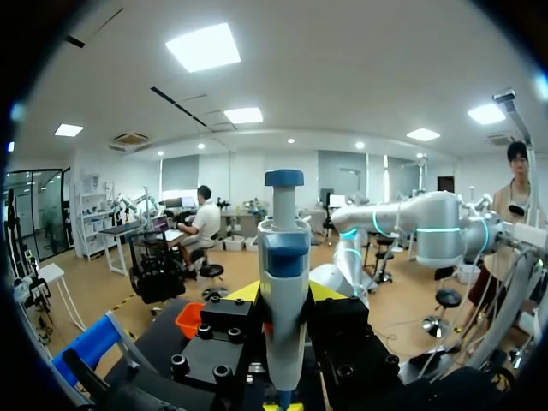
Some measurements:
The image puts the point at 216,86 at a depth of 1.78 m.
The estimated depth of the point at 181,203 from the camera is 5.35 m.
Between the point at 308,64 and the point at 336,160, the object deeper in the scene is the point at 336,160.
